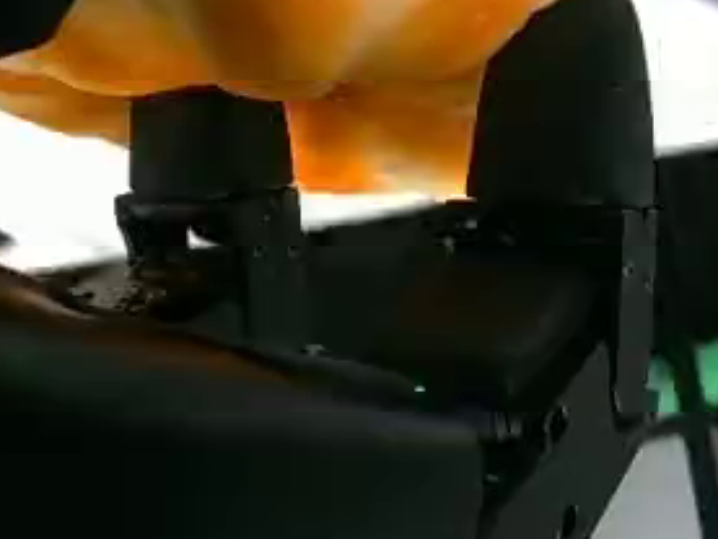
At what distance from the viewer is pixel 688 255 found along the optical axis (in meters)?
0.836

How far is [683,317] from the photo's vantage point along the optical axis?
0.830 metres

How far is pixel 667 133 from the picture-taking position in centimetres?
46.9

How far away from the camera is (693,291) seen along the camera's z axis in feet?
2.727

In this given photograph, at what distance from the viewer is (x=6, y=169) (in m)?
0.406
